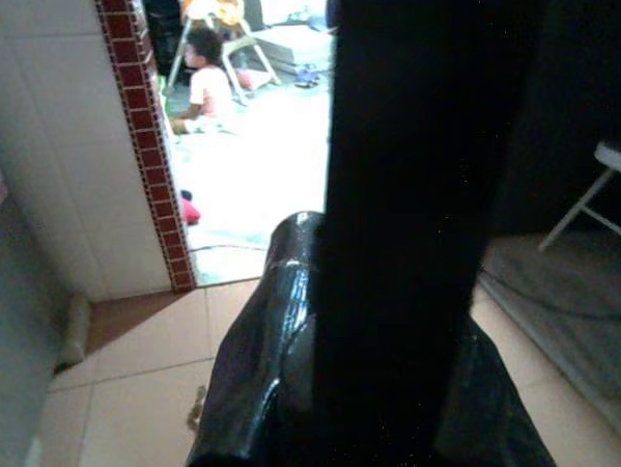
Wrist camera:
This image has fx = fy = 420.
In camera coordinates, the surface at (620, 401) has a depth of 96.4 cm.
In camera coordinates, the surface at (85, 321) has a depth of 113.3 cm.
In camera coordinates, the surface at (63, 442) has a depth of 88.9 cm.
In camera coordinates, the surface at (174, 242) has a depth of 117.8 cm.
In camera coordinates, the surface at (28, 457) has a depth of 82.5 cm.
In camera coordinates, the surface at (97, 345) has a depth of 108.6 cm.
